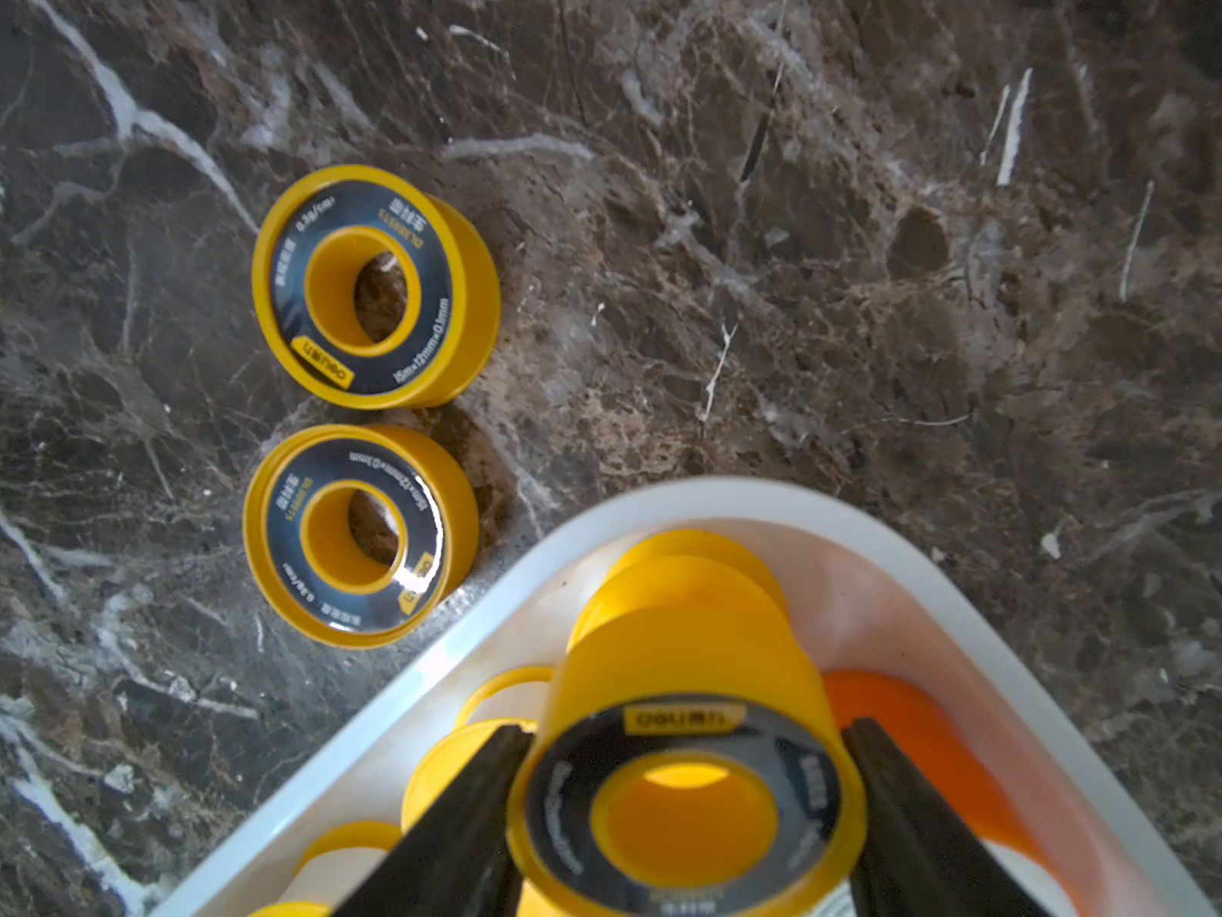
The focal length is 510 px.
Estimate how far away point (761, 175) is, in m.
0.14
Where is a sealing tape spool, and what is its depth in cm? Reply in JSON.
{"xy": [348, 215], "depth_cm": 12.4}
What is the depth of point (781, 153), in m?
0.14
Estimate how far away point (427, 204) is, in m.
0.12
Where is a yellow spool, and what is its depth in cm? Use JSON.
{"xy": [684, 670], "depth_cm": 7.6}
